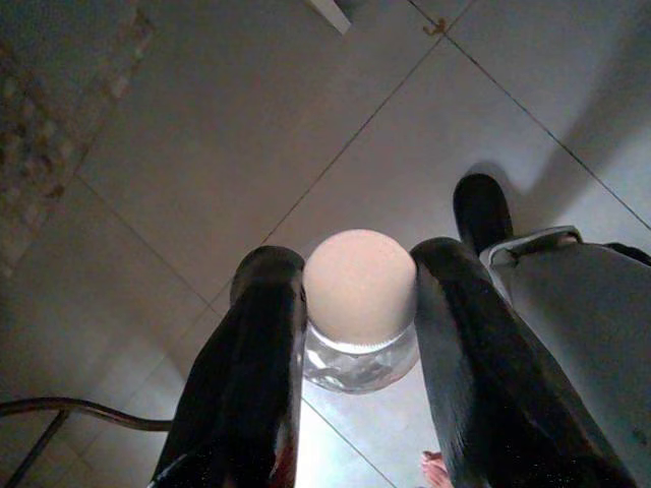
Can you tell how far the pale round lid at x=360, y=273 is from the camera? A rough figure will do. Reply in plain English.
The range from the camera to the pale round lid at x=360, y=273 is 9 cm.
